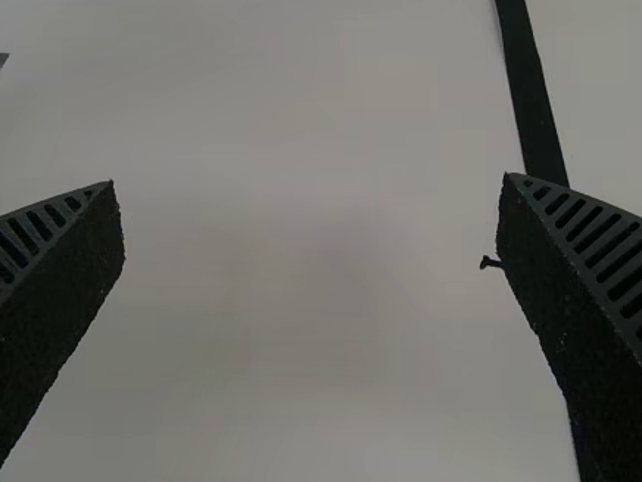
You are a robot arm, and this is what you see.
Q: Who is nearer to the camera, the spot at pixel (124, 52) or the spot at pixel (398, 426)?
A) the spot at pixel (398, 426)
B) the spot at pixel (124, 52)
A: A)
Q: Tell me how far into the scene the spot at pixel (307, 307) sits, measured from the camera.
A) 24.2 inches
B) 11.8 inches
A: B)
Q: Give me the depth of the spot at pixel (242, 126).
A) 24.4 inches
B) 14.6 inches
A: B)
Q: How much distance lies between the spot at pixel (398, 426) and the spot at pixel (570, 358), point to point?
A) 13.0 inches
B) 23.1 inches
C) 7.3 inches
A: C)
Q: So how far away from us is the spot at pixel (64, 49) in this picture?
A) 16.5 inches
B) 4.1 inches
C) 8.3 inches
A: A)
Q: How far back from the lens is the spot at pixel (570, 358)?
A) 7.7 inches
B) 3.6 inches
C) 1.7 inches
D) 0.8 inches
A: B)
